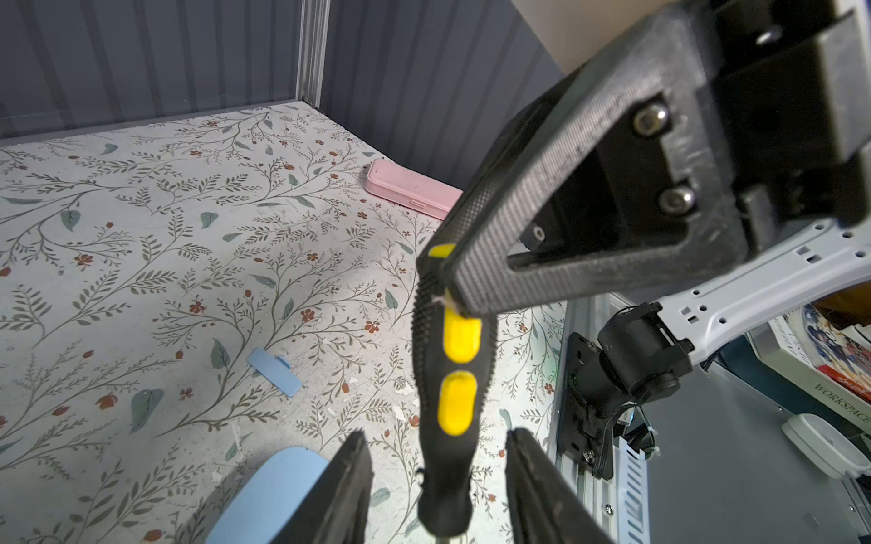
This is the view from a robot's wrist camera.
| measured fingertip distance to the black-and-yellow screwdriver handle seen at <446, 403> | 33 millimeters |
